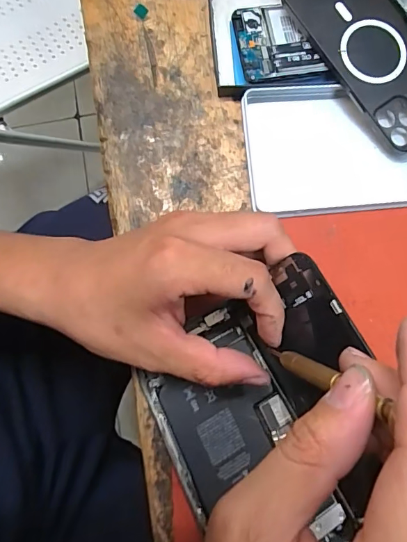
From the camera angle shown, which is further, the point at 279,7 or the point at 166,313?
the point at 279,7

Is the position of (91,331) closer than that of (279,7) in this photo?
Yes

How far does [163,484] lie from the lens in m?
0.288

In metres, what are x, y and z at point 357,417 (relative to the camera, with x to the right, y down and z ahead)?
(0.053, 0.047, 0.151)

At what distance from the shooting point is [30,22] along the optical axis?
0.654 metres

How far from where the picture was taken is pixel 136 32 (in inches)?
13.05

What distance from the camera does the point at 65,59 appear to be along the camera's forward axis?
25.44 inches

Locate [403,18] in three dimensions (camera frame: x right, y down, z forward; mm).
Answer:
(163, -206, 298)

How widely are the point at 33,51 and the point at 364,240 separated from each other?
23.82 inches

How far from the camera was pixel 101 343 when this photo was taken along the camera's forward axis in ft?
0.821

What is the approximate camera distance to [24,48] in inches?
25.62

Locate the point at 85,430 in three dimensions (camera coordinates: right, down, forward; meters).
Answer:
(-0.107, 0.144, 0.483)

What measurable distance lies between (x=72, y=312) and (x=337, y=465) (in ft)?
0.512

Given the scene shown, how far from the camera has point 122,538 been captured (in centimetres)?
44.4

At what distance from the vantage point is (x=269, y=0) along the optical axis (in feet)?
1.051

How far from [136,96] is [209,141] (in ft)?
0.223

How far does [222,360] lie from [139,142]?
0.171 m

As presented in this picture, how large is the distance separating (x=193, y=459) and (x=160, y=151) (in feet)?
0.656

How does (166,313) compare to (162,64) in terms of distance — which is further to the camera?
(162,64)

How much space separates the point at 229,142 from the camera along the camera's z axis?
31.6 centimetres

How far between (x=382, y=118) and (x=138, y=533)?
0.416 m
